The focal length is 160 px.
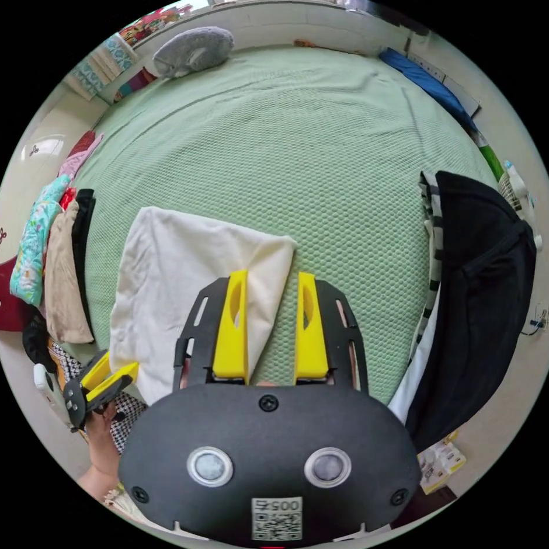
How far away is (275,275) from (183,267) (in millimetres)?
111

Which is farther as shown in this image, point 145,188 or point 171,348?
point 145,188

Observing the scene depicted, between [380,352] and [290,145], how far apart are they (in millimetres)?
278

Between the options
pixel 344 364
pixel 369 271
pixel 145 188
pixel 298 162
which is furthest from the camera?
pixel 145 188

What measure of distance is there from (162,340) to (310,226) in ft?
0.762

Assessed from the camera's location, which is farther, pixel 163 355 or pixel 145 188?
pixel 145 188

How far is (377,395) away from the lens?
139 mm

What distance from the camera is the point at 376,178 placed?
15.9 cm

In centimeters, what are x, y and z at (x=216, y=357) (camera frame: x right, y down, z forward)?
(-2.5, 3.6, 6.3)

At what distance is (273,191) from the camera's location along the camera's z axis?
0.568 feet

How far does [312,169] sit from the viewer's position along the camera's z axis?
17.1 cm

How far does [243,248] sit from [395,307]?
175 mm

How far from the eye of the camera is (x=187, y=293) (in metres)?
0.173

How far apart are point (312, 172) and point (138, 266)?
25.8 centimetres

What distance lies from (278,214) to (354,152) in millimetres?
143

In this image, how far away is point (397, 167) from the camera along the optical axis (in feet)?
0.516

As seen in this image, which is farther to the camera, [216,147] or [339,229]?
[216,147]

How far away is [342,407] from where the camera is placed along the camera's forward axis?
40 millimetres

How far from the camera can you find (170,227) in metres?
0.172

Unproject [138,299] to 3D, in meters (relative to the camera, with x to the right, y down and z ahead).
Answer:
(-0.193, 0.034, 0.183)

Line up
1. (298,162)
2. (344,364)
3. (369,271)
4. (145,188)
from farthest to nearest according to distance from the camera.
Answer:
(145,188) → (298,162) → (369,271) → (344,364)

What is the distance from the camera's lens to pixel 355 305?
15.3 centimetres

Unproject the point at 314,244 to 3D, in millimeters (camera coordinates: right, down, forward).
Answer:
(41, -31, 161)
